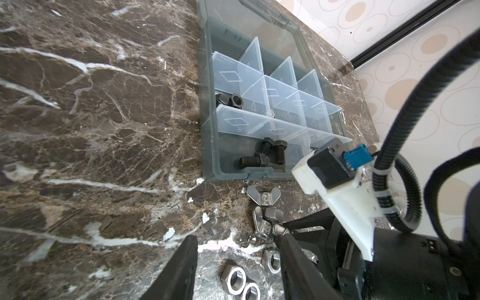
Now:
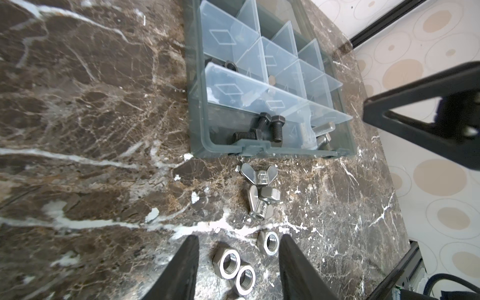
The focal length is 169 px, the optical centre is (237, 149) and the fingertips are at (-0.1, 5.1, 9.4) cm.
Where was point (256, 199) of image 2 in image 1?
[260, 219]
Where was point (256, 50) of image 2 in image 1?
[260, 85]
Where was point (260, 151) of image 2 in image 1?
[263, 176]
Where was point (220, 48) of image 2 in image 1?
[229, 84]
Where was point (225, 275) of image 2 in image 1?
[232, 291]
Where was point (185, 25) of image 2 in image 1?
[198, 66]
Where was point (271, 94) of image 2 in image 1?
[273, 124]
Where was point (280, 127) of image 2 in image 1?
[282, 150]
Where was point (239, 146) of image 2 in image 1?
[245, 173]
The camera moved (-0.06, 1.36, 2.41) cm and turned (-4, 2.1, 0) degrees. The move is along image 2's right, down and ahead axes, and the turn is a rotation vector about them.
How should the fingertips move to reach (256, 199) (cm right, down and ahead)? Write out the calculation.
In image 1: (260, 219)
Lens distortion: small
With the camera's turn undone = (260, 219) rotated by (4, -2.1, 0) degrees = (253, 205)
Disparity in y = 205 - 199 = 6 px, too small to triangulate
Depth ≈ 19.4 cm
Right of the camera ≈ 2.1 cm
Down from the camera ≈ 5.3 cm
From the fingertips = (right, down, depth) - fingertips = (2.1, 5.3, 19.4) - (-0.1, 5.1, 9.4) = (2.2, 0.2, 10.0) cm
Between the fingers? no
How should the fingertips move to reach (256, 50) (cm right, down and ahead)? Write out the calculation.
In image 1: (260, 85)
Lens distortion: small
With the camera's turn undone = (260, 85) rotated by (4, -2.1, 0) degrees = (254, 71)
Disparity in y = 71 - 50 = 21 px
Pixels from centre = 71 - 149 = -78 px
Depth = (focal length * move down - pixels from centre * move ahead) / disparity = (169 * 1.36 - (-78) * 2.41) / 21 = (229.84 - (-187.98)) / 21 = 417.82 / 21 = 19.9 cm
Right of the camera ≈ 2.3 cm
Down from the camera ≈ -10.9 cm
From the fingertips = (right, down, depth) - fingertips = (2.3, -10.9, 19.9) - (-0.1, 5.1, 9.4) = (2.4, -16.0, 10.5) cm
Between the fingers? no
